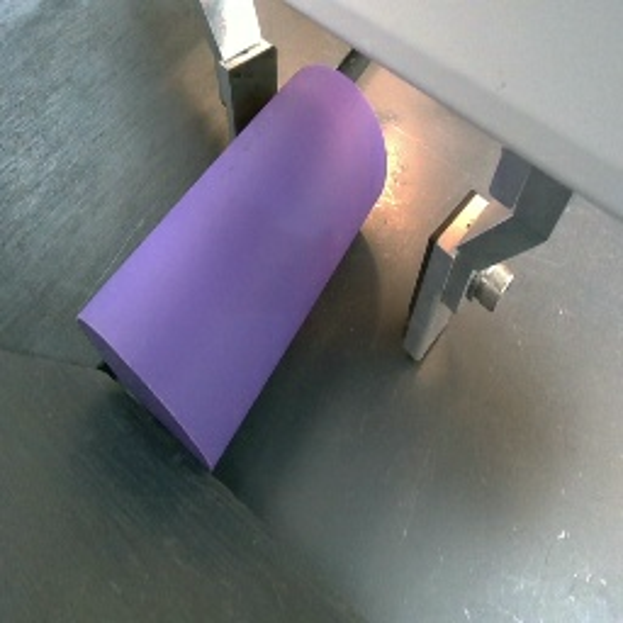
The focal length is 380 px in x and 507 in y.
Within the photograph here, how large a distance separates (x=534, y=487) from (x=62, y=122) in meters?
0.18

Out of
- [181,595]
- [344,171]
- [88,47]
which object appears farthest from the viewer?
[88,47]

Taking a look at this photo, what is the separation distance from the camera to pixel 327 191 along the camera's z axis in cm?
11.9

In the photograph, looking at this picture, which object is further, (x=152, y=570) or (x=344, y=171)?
(x=344, y=171)

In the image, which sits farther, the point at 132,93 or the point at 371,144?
the point at 132,93

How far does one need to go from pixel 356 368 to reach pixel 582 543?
7.2 cm

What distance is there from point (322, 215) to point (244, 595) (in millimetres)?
80

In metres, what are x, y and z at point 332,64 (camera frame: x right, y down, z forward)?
(0.015, -0.102, 0.207)

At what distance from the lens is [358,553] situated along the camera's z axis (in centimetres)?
10.5

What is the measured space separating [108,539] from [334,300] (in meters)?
0.10

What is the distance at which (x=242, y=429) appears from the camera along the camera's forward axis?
0.13 metres

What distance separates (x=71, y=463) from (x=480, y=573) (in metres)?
0.11

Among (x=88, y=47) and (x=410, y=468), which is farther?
(x=88, y=47)

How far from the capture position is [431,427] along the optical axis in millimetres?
119

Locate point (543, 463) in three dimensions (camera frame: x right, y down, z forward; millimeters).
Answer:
(70, 33, 110)

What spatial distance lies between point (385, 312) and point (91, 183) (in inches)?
4.53

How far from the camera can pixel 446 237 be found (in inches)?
4.27

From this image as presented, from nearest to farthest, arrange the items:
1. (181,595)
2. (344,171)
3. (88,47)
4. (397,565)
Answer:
(181,595)
(397,565)
(344,171)
(88,47)

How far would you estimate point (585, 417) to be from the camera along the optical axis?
11.5cm

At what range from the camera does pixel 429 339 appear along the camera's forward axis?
0.13 metres

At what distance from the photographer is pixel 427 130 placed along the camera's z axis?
0.628ft

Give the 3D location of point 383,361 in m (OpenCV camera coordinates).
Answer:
(0.028, 0.012, 0.133)

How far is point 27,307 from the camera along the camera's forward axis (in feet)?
0.41
